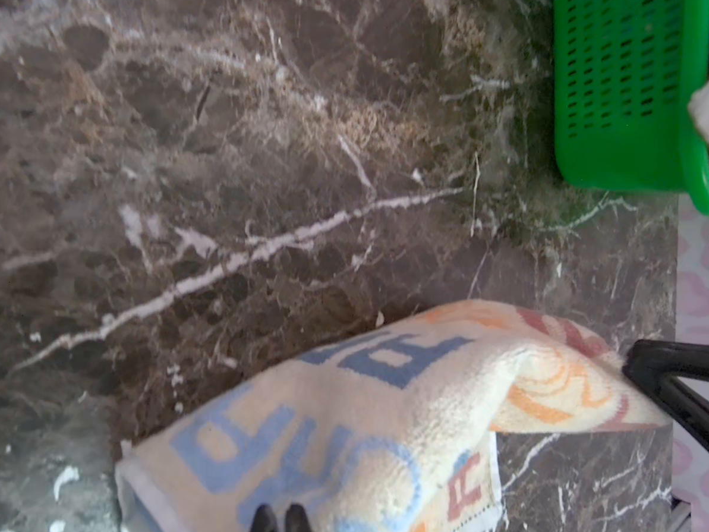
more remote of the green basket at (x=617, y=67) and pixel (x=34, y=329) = green basket at (x=617, y=67)
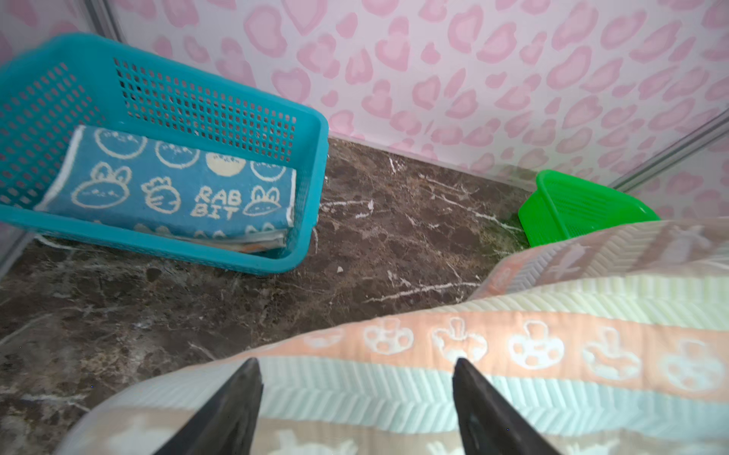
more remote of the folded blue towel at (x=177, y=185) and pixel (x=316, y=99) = pixel (x=316, y=99)
